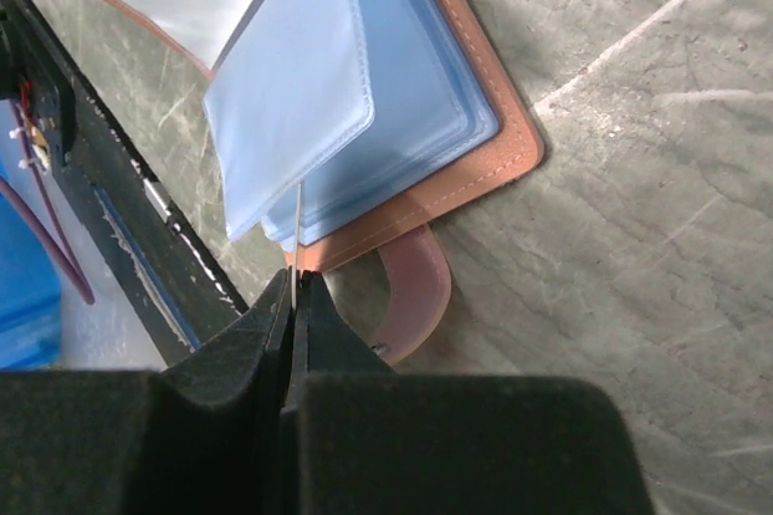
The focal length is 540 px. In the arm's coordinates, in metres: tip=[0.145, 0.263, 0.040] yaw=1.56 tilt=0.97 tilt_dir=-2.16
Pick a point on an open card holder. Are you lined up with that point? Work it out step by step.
Open card holder: at (502, 129)
Spot straight below the gripper: (357, 258)
Offset right in the image ~ 0.040 m
Offset up in the image ~ 0.046 m
Image right, in the arm's axes = (cos(yaw), sin(yaw)) = (cos(1.56), sin(1.56)) = (0.011, 1.000)
Image up, in the arm's axes = (-sin(yaw), cos(yaw)) = (-1.000, 0.011)
Move = offset right * image right + offset up * image up = 0.040 * (0.011, 1.000) + 0.046 * (-1.000, 0.011) = (-0.046, 0.041) m
Target = tip + move = (0.145, 0.263) + (-0.046, 0.041) = (0.099, 0.304) m
Distance to move = sqrt((-0.046)**2 + 0.041**2) = 0.062 m
Lined up (within 0.02 m)? 0.062 >= 0.02, so no
